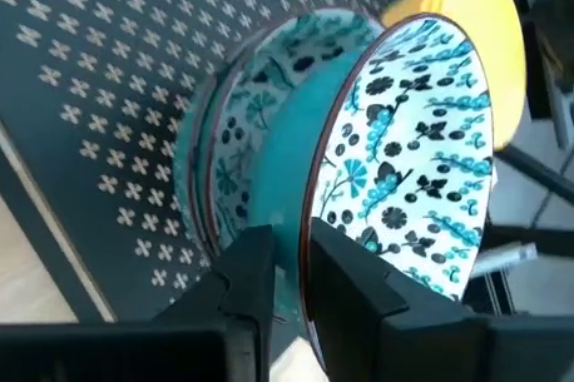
Follow the gripper's pointing line: does it get within 30 millimetres of the top bowl at pixel (x=411, y=144)? Return a boolean.
False
Along the tool's up/down axis, how far is the bowl beneath at pixel (x=231, y=144) from the gripper's pointing line (mm)?
The TCP, moving up or down in the tool frame to center on the bowl beneath at pixel (x=231, y=144), needs to go 14 millimetres up.
Along the gripper's pointing direction, would the top bowl at pixel (x=411, y=144) lie beyond a 130 millimetres advance? Return a boolean.
False
How far in front of the end effector tip, along its axis, is the bowl beneath at pixel (x=231, y=144) (mm)?
Ignoring sideways offset, the bowl beneath at pixel (x=231, y=144) is ahead of the fingertips along the gripper's pointing direction by 31 millimetres.
